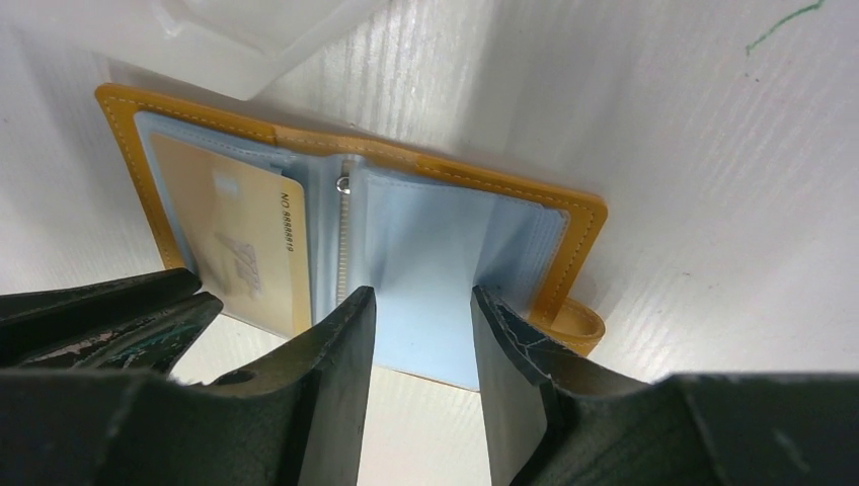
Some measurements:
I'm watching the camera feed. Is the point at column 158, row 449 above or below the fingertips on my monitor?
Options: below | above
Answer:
below
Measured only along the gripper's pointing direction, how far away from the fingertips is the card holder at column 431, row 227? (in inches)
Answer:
0.5 in
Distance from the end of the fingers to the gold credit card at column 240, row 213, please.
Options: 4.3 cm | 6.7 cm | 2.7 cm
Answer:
6.7 cm
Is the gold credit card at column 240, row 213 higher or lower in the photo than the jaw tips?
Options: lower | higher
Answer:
higher
